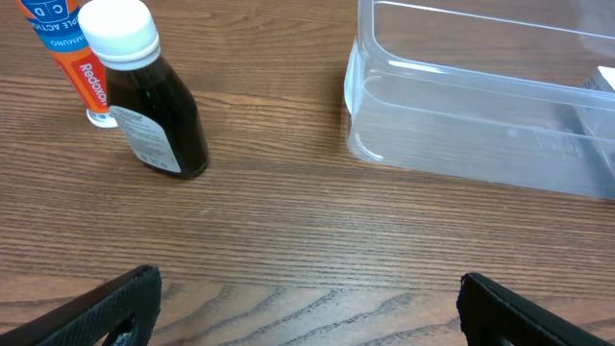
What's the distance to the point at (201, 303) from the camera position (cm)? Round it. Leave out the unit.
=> 18
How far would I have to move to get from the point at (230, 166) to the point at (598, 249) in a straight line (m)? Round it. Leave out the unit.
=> 0.27
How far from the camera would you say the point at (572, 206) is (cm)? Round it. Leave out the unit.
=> 24
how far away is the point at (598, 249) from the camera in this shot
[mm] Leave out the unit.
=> 223
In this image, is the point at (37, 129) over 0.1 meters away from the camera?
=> yes
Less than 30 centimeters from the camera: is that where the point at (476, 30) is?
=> no
